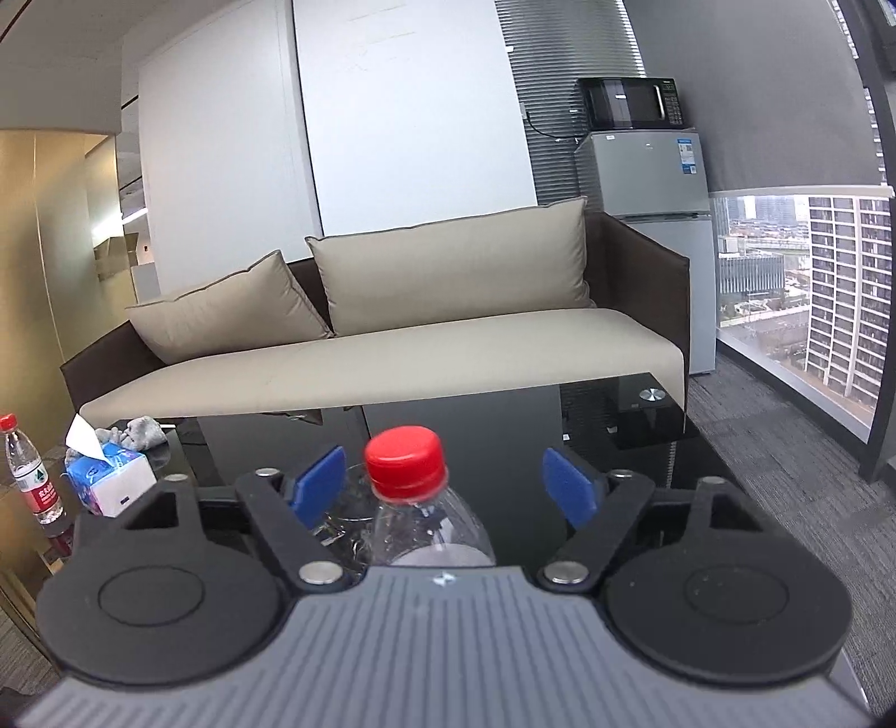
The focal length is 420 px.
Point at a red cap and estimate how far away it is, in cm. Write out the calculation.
Position in the image: (404, 458)
Edges: (368, 473), (443, 457)
Size in the image = sqrt((443 - 368)^2 + (473 - 457)^2) = 77 px
Physical size ≈ 3.3 cm
Distance = focal length * physical size / size in the image = 420 * 3.3 / 77 = 18.0 cm
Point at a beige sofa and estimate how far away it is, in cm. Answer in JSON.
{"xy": [391, 348], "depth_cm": 123.9}
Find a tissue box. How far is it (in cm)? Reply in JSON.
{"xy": [112, 481], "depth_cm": 41.9}
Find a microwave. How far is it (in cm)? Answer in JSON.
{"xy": [633, 106], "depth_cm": 141.5}
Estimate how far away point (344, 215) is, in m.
1.775
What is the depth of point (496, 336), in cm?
119.3
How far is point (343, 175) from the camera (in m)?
1.705
